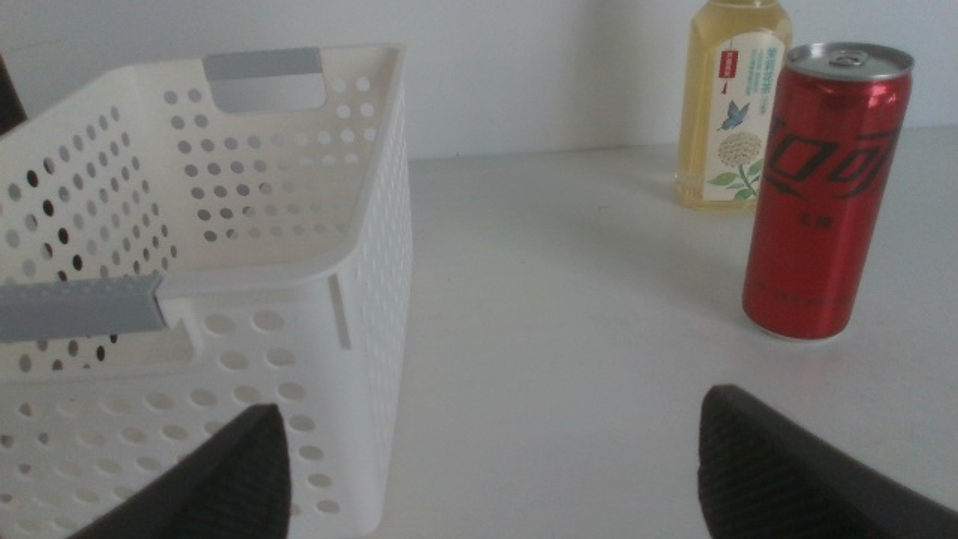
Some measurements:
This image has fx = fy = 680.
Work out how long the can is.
About 5.9 inches
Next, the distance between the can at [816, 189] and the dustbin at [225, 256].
About 14.8 inches
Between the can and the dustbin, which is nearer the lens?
The can
